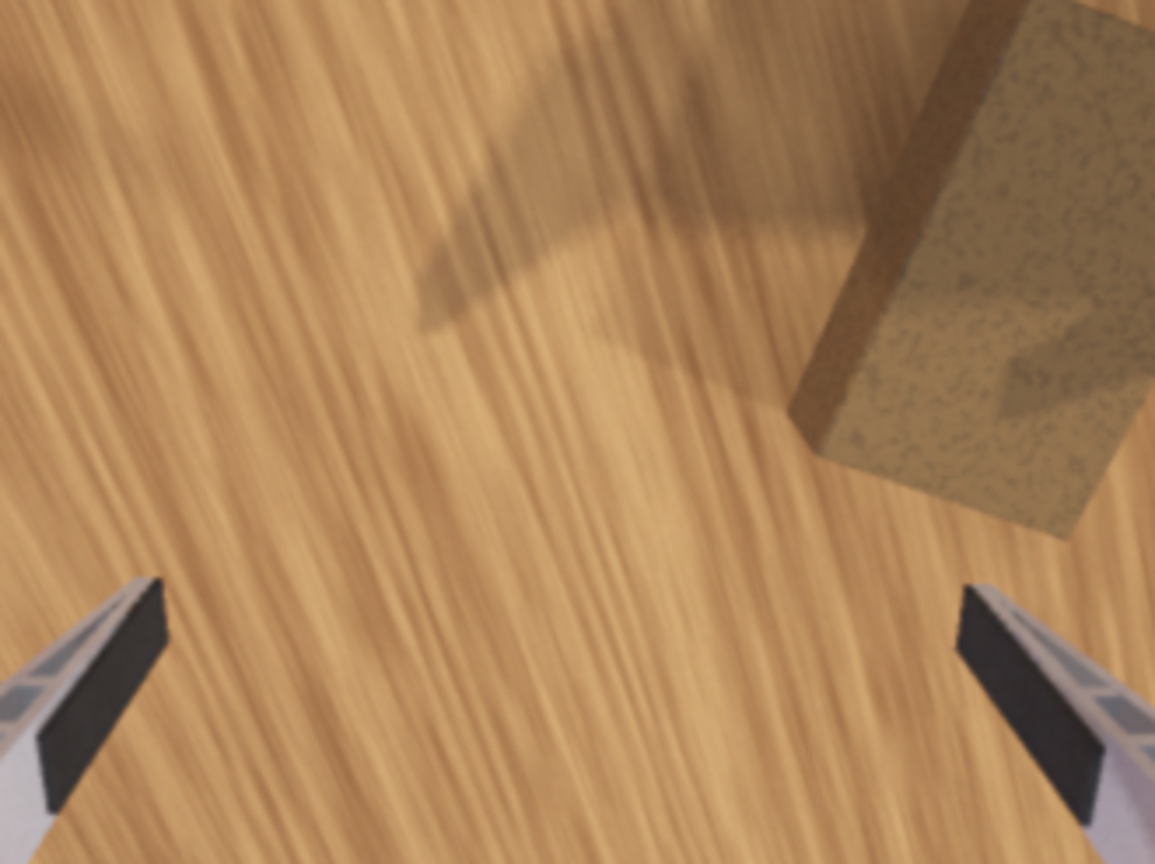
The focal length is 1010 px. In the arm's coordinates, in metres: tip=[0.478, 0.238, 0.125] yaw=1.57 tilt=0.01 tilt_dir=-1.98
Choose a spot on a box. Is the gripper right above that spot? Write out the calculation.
Box: pixel (1037, 257)
Going straight down, the gripper lands at: (557, 423)
Error right in the picture ≈ 0.081 m
Error up in the picture ≈ 0.039 m
Picture right, in the arm's axes = (cos(yaw), sin(yaw)) = (cos(1.57), sin(1.57)) = (0.001, 1.000)
Picture up, in the arm's axes = (-sin(yaw), cos(yaw)) = (-1.000, 0.001)
Move = error right × picture right + error up × picture up = 0.081 × (0.001, 1.000) + 0.039 × (-1.000, 0.001) = (-0.039, 0.081) m
New position = tip + move = (0.478, 0.238) + (-0.039, 0.081) = (0.439, 0.319) m
Length of the move = √((-0.039)² + 0.081²) = 0.090 m
Lined up (within 0.02 m)? 0.090 ≥ 0.02, so no
